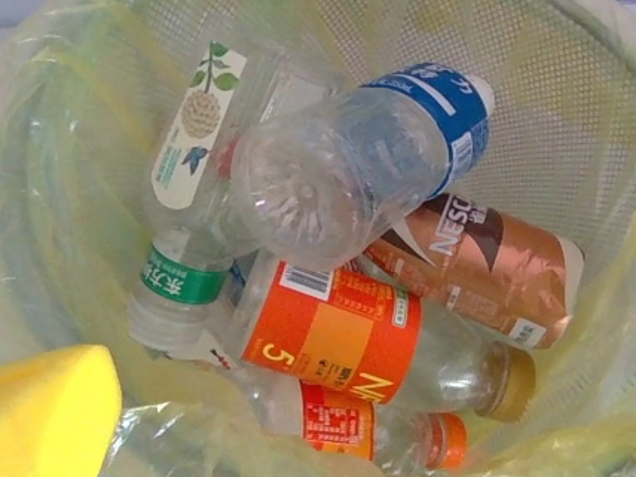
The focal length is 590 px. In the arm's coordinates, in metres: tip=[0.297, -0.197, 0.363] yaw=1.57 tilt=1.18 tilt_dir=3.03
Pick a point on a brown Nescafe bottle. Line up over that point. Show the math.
Brown Nescafe bottle: pixel (504, 272)
Spot straight below the gripper: (336, 471)
Error right in the picture ≈ 0.086 m
Error up in the picture ≈ 0.105 m
Picture right, in the arm's axes = (cos(yaw), sin(yaw)) = (cos(1.57), sin(1.57)) = (0.001, 1.000)
Picture up, in the arm's axes = (-sin(yaw), cos(yaw)) = (-1.000, 0.001)
Move = error right × picture right + error up × picture up = 0.086 × (0.001, 1.000) + 0.105 × (-1.000, 0.001) = (-0.105, 0.086) m
Target = tip + move = (0.297, -0.197) + (-0.105, 0.086) = (0.192, -0.111) m
Distance to move = √((-0.105)² + 0.086²) = 0.136 m
Lined up already (within 0.02 m)? 0.136 ≥ 0.02, so no
